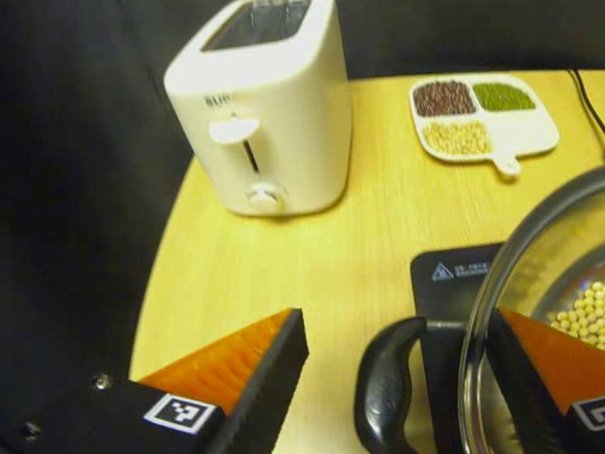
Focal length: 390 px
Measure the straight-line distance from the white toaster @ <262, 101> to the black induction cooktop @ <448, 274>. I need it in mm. I get 181 mm.
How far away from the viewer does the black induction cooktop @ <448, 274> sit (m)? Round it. Roughly 0.24 m.
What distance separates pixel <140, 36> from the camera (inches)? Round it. Roughly 17 in from the viewpoint.
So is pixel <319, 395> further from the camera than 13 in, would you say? no
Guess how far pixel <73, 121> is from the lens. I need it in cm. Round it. Approximately 43 cm.
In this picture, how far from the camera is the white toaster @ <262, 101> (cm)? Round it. Roughly 24 cm.
